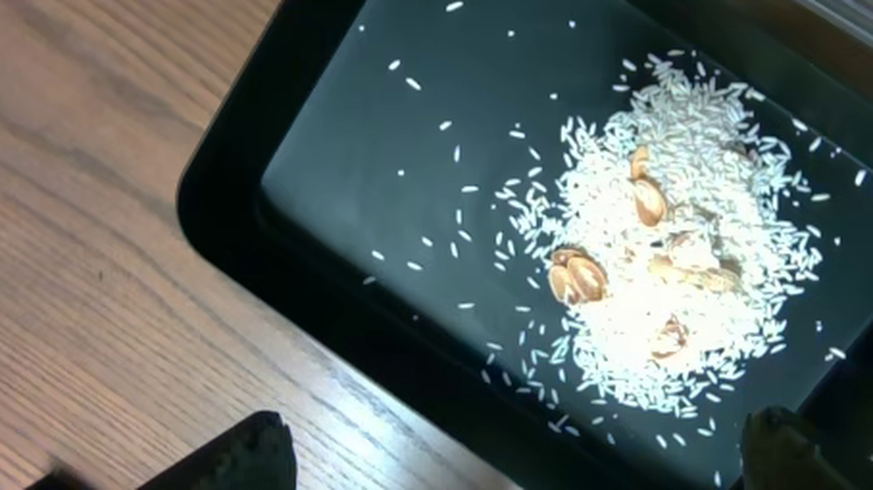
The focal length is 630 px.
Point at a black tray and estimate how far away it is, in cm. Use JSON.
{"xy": [297, 198], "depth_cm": 28.1}
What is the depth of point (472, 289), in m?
0.275
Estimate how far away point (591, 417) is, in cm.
27.5
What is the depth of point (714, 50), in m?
0.244
